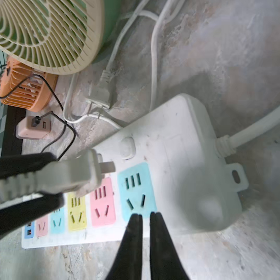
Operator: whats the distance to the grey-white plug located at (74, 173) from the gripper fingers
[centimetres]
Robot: 4.4 cm.
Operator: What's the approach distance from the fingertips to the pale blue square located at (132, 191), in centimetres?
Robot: 3.7 cm.
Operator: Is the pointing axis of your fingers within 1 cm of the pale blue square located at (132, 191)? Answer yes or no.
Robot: No.
